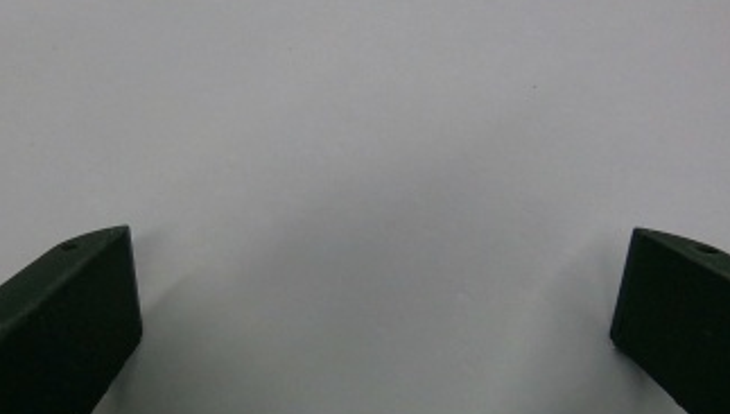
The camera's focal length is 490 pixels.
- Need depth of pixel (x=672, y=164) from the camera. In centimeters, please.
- 12.0 cm
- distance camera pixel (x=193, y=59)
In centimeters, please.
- 12.8 cm
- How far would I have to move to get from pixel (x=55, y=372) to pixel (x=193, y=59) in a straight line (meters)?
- 0.092 m
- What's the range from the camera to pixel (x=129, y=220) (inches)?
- 4.2 in
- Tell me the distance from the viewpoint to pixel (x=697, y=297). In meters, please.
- 0.072 m
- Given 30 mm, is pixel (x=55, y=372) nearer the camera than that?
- No
